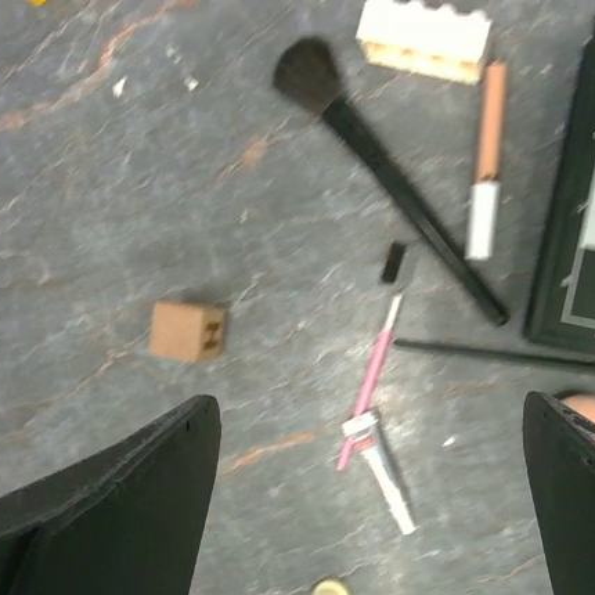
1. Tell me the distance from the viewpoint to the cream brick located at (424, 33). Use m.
The camera is 0.296 meters from the cream brick located at (424, 33).
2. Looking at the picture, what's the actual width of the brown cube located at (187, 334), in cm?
Maybe 4.1 centimeters.
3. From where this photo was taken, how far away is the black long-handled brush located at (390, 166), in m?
0.323 meters.
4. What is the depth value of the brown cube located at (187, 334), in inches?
Somewhere near 12.9 inches.
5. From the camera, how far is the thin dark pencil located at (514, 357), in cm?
32.4 centimeters, roughly.
